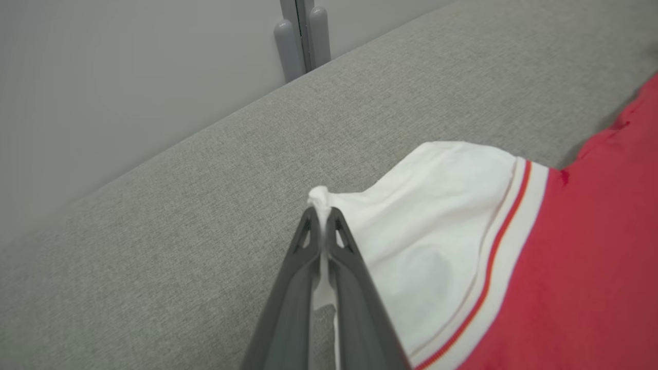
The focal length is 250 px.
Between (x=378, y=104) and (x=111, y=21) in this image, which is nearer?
(x=378, y=104)

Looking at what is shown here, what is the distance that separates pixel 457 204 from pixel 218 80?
468mm

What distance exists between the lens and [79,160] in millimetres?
408

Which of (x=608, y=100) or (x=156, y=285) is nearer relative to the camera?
(x=156, y=285)

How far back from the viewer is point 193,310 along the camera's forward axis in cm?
13.5

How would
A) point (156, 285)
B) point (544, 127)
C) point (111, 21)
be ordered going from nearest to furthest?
point (156, 285) → point (544, 127) → point (111, 21)

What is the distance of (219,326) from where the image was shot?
0.426 feet

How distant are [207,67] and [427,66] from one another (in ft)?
1.24

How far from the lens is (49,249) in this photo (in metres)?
0.16

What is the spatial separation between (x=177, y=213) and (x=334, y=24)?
0.51 m

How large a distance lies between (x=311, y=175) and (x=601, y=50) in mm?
296

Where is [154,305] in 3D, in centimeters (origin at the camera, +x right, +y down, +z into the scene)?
(-9.8, 6.1, 13.7)

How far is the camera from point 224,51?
0.42 meters

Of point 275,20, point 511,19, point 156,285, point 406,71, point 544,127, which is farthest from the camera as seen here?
point 275,20

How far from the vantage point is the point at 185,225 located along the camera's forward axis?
0.16 m

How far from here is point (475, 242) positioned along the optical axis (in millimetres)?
140

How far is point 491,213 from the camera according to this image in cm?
14.6

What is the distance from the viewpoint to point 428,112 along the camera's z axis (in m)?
0.18

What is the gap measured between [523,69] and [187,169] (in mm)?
282

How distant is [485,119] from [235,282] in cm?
20.0

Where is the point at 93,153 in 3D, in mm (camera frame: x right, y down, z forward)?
(-405, -75, 414)

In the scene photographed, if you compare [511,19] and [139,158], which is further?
[139,158]

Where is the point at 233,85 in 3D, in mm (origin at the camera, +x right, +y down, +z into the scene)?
(-185, -216, 475)
